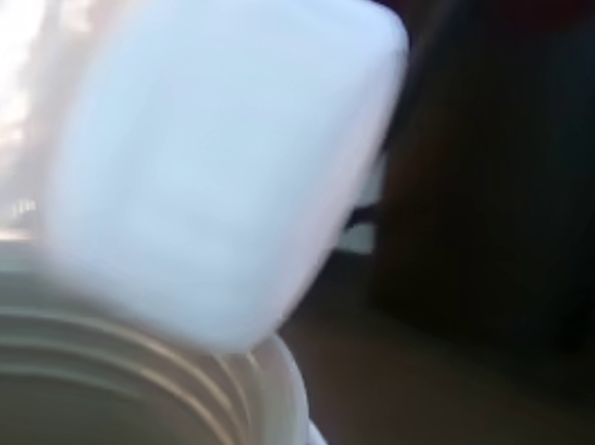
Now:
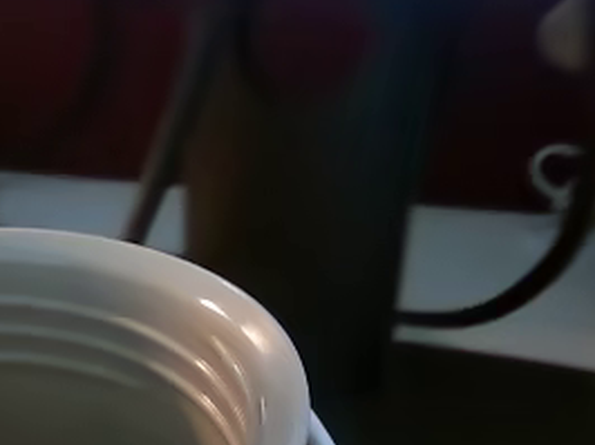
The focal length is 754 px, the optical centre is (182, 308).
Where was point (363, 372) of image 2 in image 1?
[570, 326]
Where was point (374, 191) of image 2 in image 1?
out of view
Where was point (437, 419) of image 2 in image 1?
out of view
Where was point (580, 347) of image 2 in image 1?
out of view
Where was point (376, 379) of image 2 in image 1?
[582, 334]
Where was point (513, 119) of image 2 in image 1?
out of view
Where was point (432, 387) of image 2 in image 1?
out of view
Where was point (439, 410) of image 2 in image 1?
out of view
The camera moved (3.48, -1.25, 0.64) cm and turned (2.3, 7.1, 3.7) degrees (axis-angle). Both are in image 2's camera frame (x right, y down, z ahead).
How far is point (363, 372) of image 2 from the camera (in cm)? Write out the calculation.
Same point in image 1: (570, 326)
Lens distortion: small
With the camera's turn undone = (570, 326) rotated by (-2.3, -7.1, -3.7) degrees = (460, 334)
Shift in x = 460 − 363 = 97 px
Pixels from centre = 460 − 182 = 278 px
Depth = (focal length × move right − pixels from centre × move ahead) / shift = (754 × 3.48 − 278 × 0.64) / 97 = (2623.92 − 177.92) / 97 = 2446 / 97 = 25.2 cm
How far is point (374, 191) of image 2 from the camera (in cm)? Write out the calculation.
Same point in image 1: out of view, so can't triangulate
Depth ≈ 22.0 cm
